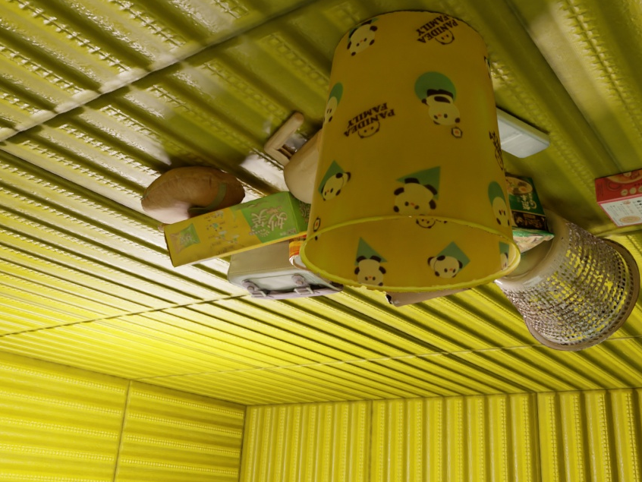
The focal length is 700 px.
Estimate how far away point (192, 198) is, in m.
1.113
